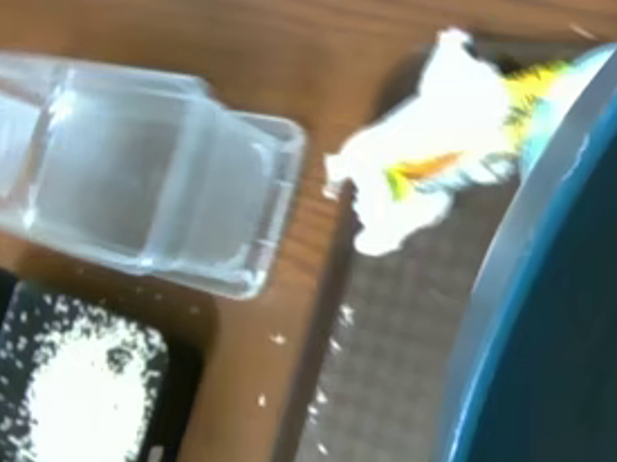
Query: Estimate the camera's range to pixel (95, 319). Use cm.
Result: 64
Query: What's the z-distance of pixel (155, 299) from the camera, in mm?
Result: 612
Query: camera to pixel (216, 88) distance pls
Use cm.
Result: 63
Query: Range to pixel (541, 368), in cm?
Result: 10
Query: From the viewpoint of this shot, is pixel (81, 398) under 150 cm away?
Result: yep
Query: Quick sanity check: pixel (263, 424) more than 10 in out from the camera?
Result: yep
